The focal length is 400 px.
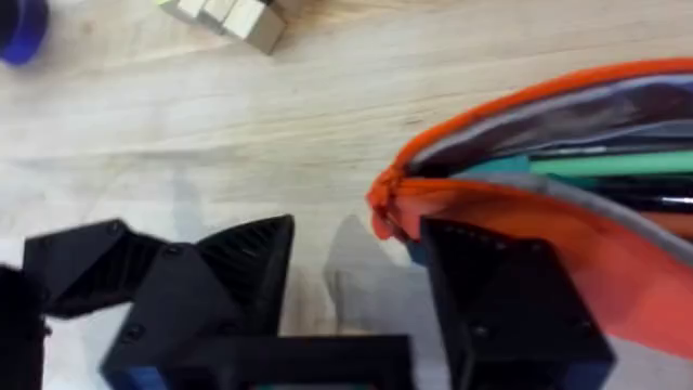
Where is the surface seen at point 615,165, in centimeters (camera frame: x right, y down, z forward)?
(13.3, -1.2, 19.9)

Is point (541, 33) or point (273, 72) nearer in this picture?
point (541, 33)

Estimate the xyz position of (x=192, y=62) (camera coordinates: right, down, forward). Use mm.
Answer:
(-146, -117, 363)

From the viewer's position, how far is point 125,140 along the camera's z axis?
15.19 inches

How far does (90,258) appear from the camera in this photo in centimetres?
21.4

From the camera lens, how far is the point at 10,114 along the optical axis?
0.486 metres

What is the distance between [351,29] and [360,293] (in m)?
0.191

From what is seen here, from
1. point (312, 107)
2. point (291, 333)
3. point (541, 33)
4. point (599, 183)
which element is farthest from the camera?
point (312, 107)

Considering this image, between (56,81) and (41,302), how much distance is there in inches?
14.03

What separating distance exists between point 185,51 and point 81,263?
0.757 ft

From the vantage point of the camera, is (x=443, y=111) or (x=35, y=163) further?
(x=35, y=163)

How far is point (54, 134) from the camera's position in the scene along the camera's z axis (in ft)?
1.439

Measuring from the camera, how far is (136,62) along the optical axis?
397 mm

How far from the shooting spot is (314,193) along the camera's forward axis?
28.6 centimetres

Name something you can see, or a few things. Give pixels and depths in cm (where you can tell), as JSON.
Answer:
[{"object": "soft orange fabric pouch", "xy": [606, 260]}, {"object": "teal pen", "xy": [606, 165], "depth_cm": 20.1}]

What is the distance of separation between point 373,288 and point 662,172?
16.9 cm

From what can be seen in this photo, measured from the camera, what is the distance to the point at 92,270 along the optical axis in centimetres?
21.4

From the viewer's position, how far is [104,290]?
217mm
